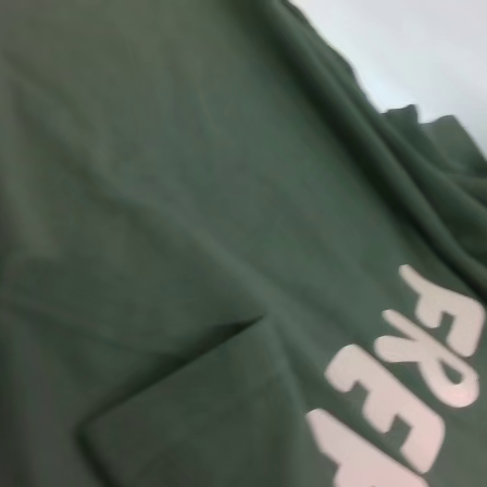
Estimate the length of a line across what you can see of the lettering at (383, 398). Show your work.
Actual span ≈ 5.3 cm
Endpoints: (338, 353), (437, 452)
Span in the image = √((437 - 338)² + (452 - 353)²) = 140 px
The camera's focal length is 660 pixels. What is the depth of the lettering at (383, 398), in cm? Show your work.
Distance = focal length × actual span / span in the image = 660 × 5.3 / 140 = 25.0 cm
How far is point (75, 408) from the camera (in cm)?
19.6
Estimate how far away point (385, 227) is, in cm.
33.9
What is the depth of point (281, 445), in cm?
22.2
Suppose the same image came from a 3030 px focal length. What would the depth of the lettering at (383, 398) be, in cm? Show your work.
Distance = focal length × actual span / span in the image = 3030 × 5.3 / 140 = 114.7 cm
